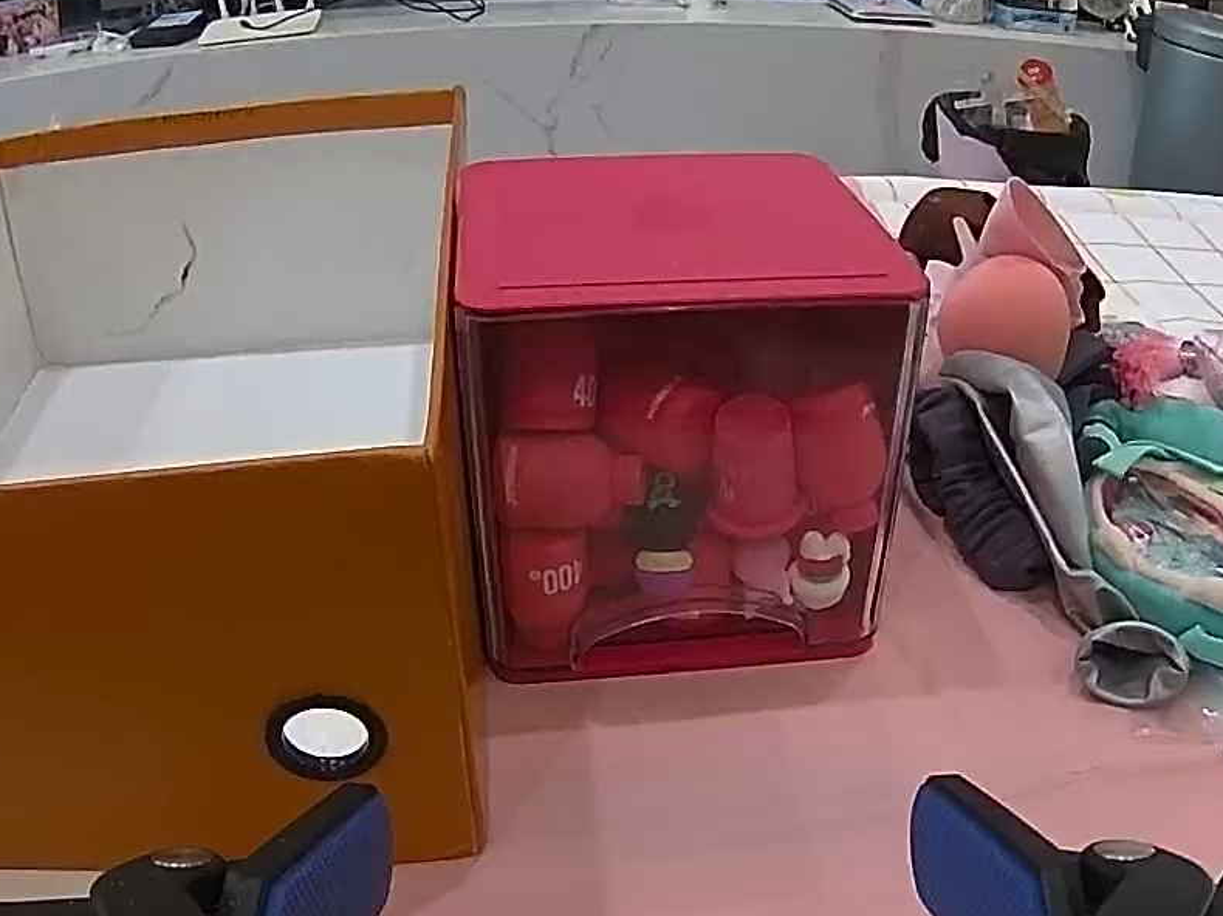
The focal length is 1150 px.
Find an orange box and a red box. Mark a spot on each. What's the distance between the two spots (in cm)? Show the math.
Orange box: pixel (64, 545), depth ~ 20.7 cm
Red box: pixel (683, 342), depth ~ 29.2 cm
Difference across the image ~ 13.4 cm
Depth difference = 29.2 - 20.7 = 8.5 cm
Total distance = sqrt(difference across the image**2 + depth difference**2) = sqrt(13.4**2 + 8.5**2) = 15.9 cm
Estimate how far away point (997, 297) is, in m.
0.427
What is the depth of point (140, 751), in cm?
24.3
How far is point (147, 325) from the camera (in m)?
0.457
